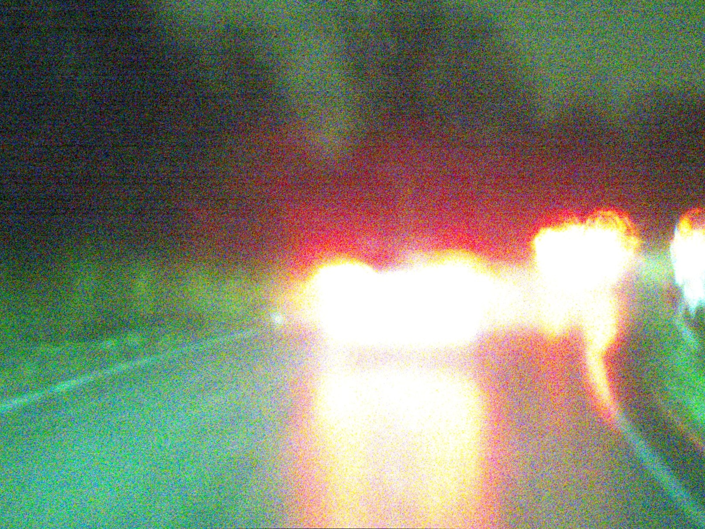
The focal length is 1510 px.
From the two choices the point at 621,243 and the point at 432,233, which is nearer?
the point at 432,233

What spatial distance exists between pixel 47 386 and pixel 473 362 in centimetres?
466

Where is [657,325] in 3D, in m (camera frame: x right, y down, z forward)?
(4.60, 0.91, 22.83)

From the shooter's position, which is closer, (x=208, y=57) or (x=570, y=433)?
(x=570, y=433)

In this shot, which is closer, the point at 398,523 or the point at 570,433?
the point at 398,523

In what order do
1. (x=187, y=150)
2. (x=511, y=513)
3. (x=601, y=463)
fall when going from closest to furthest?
(x=511, y=513)
(x=601, y=463)
(x=187, y=150)

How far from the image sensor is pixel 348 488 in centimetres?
901

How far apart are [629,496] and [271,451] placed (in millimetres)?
2774

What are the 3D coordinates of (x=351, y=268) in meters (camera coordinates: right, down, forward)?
(-0.01, 0.04, 16.61)

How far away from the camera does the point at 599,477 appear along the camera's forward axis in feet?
31.3

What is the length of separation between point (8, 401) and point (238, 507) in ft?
17.7

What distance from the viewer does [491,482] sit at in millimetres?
9191

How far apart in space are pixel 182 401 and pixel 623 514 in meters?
6.23

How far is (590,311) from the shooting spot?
37971 millimetres

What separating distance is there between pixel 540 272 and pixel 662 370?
73.0 ft

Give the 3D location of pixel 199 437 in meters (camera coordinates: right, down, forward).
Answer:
(-1.13, 1.27, 11.12)

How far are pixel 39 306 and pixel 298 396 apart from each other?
13887 millimetres

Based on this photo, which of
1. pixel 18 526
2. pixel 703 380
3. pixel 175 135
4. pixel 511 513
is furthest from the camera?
pixel 175 135

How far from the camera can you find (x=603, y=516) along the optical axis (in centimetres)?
831

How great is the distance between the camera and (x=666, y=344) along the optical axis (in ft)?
61.3

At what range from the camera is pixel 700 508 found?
8.54 metres

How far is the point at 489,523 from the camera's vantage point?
26.1 feet

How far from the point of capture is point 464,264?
54.1 feet
